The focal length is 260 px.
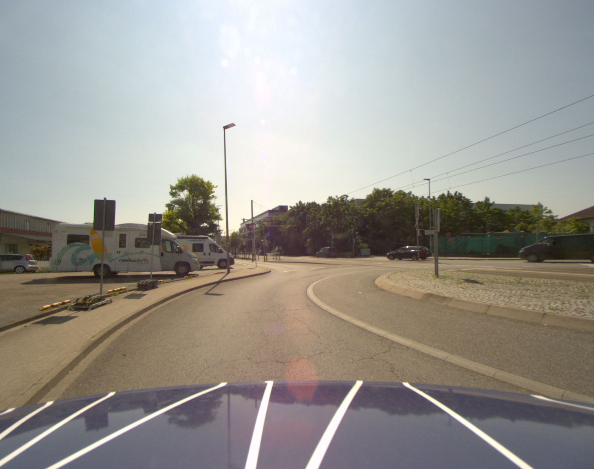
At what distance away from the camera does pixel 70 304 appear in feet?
22.2

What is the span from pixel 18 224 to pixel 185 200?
24.1 m

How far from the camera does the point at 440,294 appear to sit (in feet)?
23.8

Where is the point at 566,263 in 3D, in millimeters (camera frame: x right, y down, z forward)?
(17719, 1997, 19405)

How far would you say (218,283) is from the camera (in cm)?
1233

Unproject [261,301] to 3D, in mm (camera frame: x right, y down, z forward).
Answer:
(-1173, 2156, 8290)

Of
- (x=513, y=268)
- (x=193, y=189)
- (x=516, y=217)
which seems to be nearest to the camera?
(x=513, y=268)

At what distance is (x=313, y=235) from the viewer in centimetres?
5494

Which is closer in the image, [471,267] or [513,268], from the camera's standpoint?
[513,268]

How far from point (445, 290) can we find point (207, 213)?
38478 millimetres

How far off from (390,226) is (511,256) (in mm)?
21803

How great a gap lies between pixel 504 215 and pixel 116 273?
224ft

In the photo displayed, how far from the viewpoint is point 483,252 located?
2870 cm

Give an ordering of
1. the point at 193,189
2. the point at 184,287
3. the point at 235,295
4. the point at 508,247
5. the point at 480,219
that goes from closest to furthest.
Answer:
the point at 235,295
the point at 184,287
the point at 508,247
the point at 193,189
the point at 480,219

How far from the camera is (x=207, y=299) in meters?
8.81

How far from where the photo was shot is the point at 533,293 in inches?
298

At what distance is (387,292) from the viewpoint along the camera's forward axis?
852cm

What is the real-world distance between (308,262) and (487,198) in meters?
50.0

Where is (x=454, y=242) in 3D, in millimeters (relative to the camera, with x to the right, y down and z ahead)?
(17164, 1020, 31074)

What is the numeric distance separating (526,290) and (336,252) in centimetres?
3341

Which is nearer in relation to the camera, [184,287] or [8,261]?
[184,287]

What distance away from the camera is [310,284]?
11.4 m

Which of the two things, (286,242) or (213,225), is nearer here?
(213,225)
